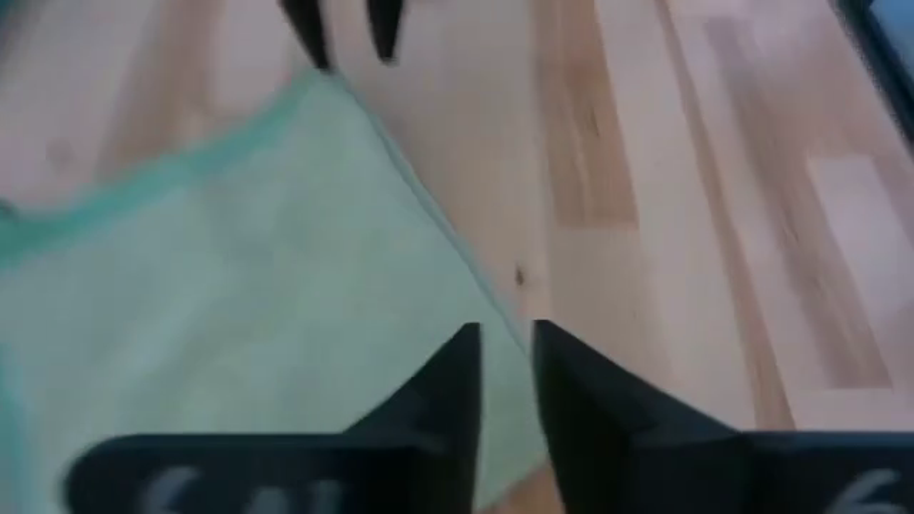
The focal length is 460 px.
1. How far is the lime green towel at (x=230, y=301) in front of your fingers, counting only the direction they point, in centimeters?
Roughly 8.1cm ahead of the tips.
2. Does the lime green towel lie on the left-hand or right-hand side of the gripper?
Easy: left.
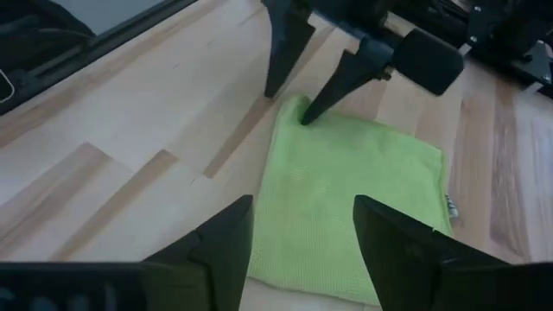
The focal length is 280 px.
3. How far is the lime green towel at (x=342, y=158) in front of your fingers, counting only the direction they point, in centimeters?
Roughly 13.3cm ahead of the tips.
4. Does the lime green towel lie on the left-hand or right-hand side of the gripper?
Easy: right.
